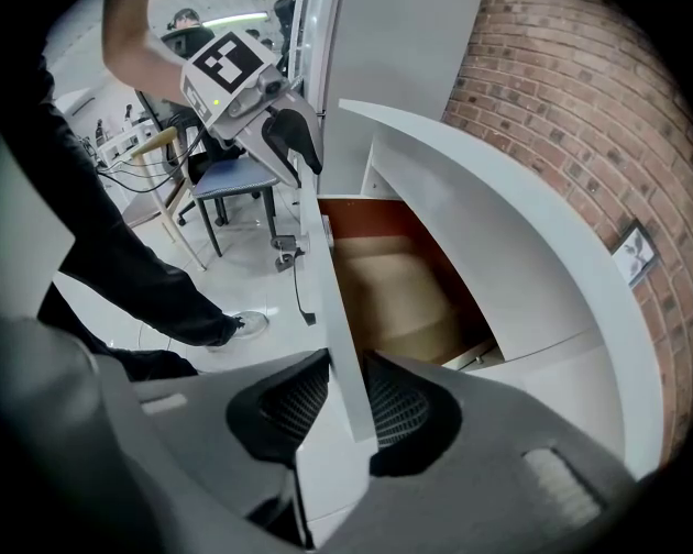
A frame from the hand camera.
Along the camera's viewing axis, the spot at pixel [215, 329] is 19 inches out.
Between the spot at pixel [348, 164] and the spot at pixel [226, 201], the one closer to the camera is the spot at pixel [348, 164].
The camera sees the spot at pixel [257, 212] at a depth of 42 inches.
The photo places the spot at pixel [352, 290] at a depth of 11 inches.
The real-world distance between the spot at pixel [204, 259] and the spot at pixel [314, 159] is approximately 40 inches.
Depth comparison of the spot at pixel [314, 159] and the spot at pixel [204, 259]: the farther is the spot at pixel [204, 259].
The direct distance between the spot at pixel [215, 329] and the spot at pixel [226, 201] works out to 43 inches.
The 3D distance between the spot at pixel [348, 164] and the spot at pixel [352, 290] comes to 22 inches.
